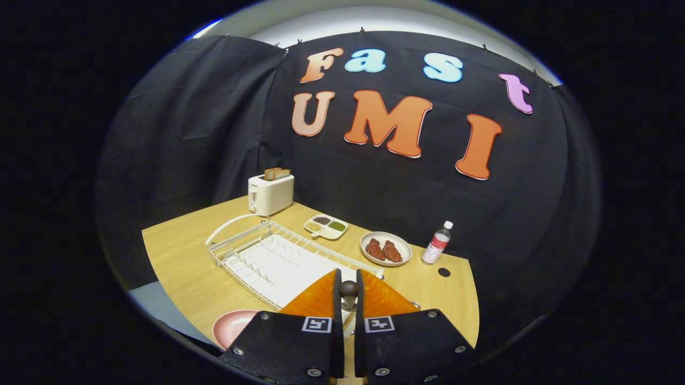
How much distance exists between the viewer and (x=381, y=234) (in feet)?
2.23

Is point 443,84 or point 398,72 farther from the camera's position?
point 398,72

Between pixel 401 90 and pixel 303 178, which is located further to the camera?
pixel 303 178

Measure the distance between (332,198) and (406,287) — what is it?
59.3cm

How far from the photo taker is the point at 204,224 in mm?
507

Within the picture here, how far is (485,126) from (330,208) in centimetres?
85.2

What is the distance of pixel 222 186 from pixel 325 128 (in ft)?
2.50

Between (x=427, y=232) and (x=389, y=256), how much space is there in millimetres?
252

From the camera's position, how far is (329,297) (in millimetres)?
94

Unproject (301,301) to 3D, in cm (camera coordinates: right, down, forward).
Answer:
(-2.8, 7.0, 8.6)

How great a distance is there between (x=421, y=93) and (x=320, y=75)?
0.58 m

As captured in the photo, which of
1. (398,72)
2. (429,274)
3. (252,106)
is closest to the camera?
(429,274)

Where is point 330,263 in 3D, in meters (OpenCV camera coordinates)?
(-0.050, 0.211, 0.469)

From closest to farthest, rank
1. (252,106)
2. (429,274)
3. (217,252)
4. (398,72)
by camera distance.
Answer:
(217,252)
(429,274)
(398,72)
(252,106)

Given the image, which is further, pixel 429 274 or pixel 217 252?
pixel 429 274

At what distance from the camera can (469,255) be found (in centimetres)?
61.3

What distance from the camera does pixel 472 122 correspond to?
49.4 cm

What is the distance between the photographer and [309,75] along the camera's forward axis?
773 mm

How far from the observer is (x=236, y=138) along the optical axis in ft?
2.87

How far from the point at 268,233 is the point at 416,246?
569 millimetres

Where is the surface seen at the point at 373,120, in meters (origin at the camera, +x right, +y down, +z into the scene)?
(0.112, -0.392, 0.684)

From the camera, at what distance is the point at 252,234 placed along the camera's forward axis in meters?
0.52

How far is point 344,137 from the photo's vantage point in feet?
2.52
